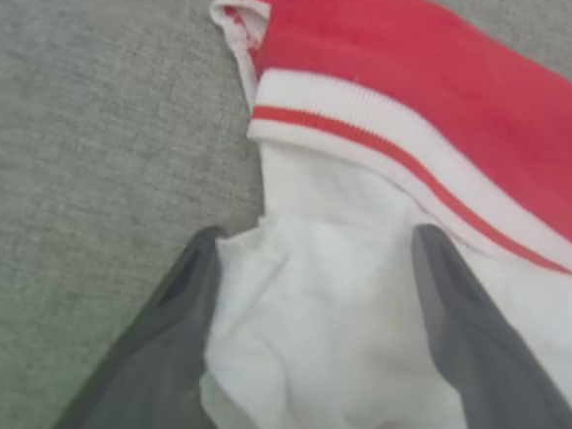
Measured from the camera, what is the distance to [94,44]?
0.121m

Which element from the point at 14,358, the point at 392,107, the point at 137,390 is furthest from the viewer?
the point at 392,107

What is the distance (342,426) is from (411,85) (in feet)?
0.288

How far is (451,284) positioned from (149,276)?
0.067 m

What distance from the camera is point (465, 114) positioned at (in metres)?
0.135

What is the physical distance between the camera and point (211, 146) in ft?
0.404

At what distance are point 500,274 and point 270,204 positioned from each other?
0.189 feet

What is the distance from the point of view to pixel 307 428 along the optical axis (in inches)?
4.04

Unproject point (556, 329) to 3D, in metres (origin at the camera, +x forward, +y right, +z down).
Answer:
(0.107, 0.063, 0.027)

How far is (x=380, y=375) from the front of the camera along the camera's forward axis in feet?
0.341

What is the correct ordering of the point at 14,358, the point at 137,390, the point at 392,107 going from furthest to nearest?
the point at 392,107 → the point at 14,358 → the point at 137,390

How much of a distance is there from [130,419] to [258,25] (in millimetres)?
103

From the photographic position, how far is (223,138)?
0.409 ft

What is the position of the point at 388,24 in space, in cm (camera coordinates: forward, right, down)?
(13.4, 2.9, -5.5)

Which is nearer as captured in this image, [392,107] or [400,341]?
[400,341]

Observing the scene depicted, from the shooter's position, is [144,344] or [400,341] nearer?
[144,344]

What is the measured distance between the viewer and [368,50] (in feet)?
0.425

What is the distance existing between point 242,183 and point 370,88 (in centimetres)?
4.1

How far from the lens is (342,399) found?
0.103 metres

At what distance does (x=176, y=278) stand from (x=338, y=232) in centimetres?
4.1

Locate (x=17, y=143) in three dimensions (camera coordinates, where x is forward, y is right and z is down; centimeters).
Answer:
(11.1, -5.9, -1.6)

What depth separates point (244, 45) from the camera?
13.0cm

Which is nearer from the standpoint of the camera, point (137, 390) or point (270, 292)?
point (137, 390)
